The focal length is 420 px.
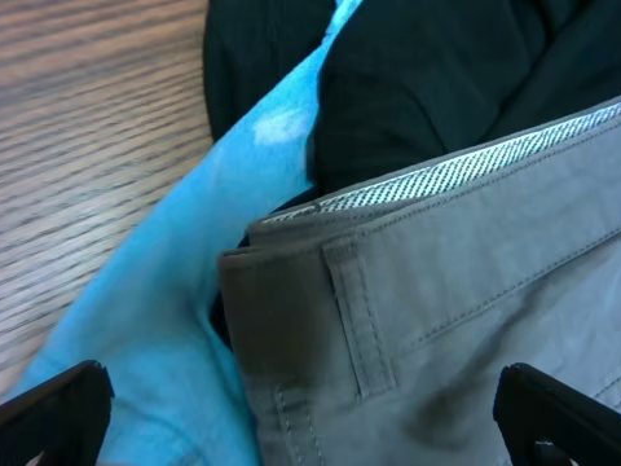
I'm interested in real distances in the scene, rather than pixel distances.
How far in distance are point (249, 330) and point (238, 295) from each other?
11 mm

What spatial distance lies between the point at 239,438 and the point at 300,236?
68mm

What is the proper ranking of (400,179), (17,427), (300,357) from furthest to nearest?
(400,179) > (300,357) > (17,427)

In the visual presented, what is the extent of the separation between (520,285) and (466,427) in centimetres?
5.0

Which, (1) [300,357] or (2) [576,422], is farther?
(1) [300,357]

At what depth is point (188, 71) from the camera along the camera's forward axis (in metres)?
0.146

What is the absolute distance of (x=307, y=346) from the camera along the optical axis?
0.399 feet

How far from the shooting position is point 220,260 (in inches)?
4.85

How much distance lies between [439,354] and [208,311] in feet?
0.243

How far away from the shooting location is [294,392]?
0.121m

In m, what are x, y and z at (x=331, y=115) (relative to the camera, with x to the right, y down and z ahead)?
(0.007, -0.040, 0.145)

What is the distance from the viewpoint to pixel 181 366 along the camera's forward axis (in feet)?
0.432

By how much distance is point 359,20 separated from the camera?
15.1cm

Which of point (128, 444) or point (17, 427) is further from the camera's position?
point (128, 444)

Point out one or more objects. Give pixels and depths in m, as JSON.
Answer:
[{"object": "grey shorts", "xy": [617, 329], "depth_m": 0.152}, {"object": "black garment", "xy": [412, 65], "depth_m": 0.150}, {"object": "light-blue garment", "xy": [172, 246], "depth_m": 0.134}]

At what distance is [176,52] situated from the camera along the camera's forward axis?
0.145 meters

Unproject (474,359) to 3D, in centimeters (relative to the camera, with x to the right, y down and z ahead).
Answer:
(5.3, 4.1, 13.6)

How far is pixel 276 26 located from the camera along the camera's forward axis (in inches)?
5.75
